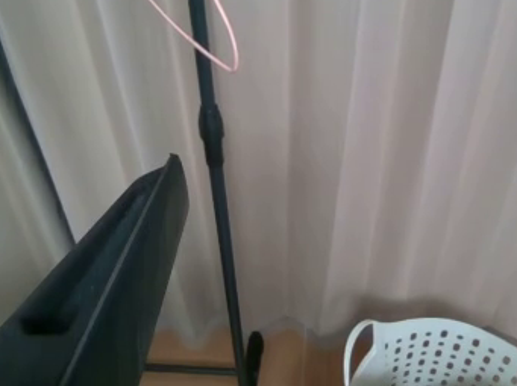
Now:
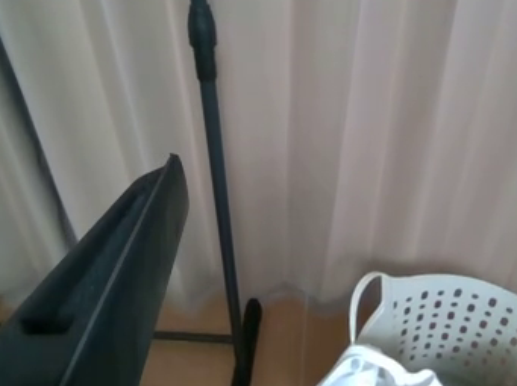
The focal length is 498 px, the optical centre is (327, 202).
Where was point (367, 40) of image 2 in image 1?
[359, 113]
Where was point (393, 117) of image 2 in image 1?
[384, 174]
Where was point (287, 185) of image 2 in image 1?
[286, 231]
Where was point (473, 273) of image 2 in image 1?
[460, 312]
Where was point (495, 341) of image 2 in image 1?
[479, 377]
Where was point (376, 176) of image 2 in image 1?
[369, 224]
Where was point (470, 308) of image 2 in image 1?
[456, 347]
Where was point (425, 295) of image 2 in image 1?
[414, 337]
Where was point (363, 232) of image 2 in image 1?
[357, 272]
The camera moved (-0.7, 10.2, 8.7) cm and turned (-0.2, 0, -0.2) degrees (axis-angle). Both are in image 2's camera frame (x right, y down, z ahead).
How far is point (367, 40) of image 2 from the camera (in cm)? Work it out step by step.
Match in image 1: (359, 113)
Lens distortion: small
Without the rotation = (359, 113) rotated by (0.2, 0, 0.2) degrees = (359, 111)
Disparity in y = 111 - 40 = 71 px
Pixels from centre = 111 - 202 = -91 px
Depth = (focal length × move down - pixels from centre × move ahead) / disparity = (498 × 10.2 - (-91) × 8.7) / 71 = (5079.6 - (-791.7)) / 71 = 5871.3 / 71 = 82.7 cm
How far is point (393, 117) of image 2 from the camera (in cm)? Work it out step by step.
Match in image 1: (384, 174)
Lens distortion: small
Without the rotation = (384, 174) rotated by (0.2, 0, 0.2) degrees = (384, 172)
Disparity in y = 172 - 117 = 55 px
Pixels from centre = 172 - 202 = -30 px
Depth = (focal length × move down - pixels from centre × move ahead) / disparity = (498 × 10.2 - (-30) × 8.7) / 55 = (5079.6 - (-261)) / 55 = 5340.6 / 55 = 97.1 cm
